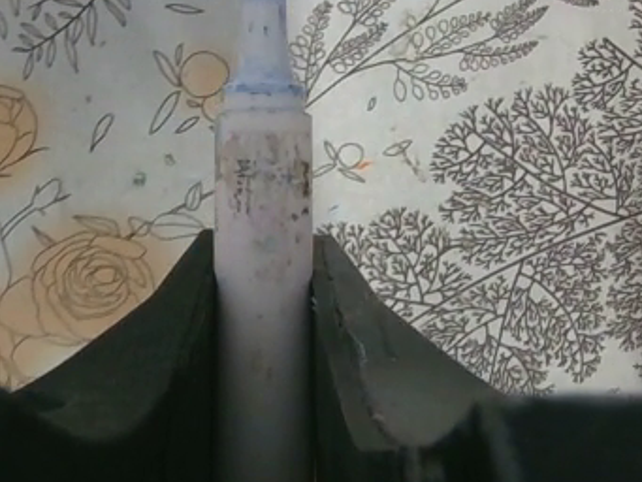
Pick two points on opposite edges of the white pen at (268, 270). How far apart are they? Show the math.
True size ≈ 1.4 cm
Edge pixels: (215, 270), (311, 270)
Apparent size = 311 - 215 = 96 px
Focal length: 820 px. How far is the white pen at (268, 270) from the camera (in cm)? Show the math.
Distance from the camera = focal length × true size / apparent size = 820 × 1.4 / 96 = 12.0 cm
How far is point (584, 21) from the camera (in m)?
0.180
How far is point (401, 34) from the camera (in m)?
0.174
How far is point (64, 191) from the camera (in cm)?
17.1
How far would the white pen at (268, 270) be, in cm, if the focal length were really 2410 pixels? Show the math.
Distance from the camera = focal length × true size / apparent size = 2410 × 1.4 / 96 = 35.1 cm
